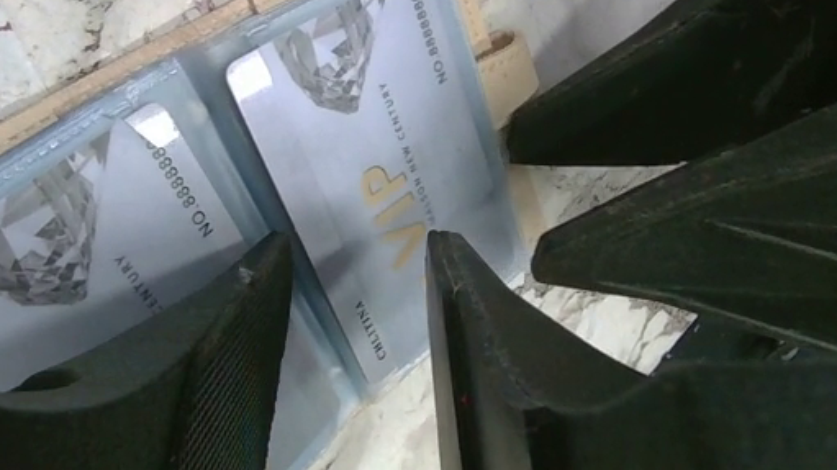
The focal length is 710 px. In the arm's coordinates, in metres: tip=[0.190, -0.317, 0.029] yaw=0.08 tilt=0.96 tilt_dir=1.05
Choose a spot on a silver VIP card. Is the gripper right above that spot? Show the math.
Silver VIP card: at (359, 90)
Spot straight below the gripper: (330, 236)
Offset right in the picture ≈ 0.008 m
Offset up in the picture ≈ 0.032 m
Picture right, in the arm's axes = (cos(yaw), sin(yaw)) = (cos(0.08), sin(0.08)) = (0.997, 0.080)
Picture up, in the arm's axes = (-sin(yaw), cos(yaw)) = (-0.080, 0.997)
Move = offset right × picture right + offset up × picture up = 0.008 × (0.997, 0.080) + 0.032 × (-0.080, 0.997) = (0.005, 0.033) m
New position = tip + move = (0.190, -0.317) + (0.005, 0.033) = (0.195, -0.284) m
Length of the move = √(0.005² + 0.033²) = 0.033 m
Lined up (within 0.02 m)? 0.033 ≥ 0.02, so no
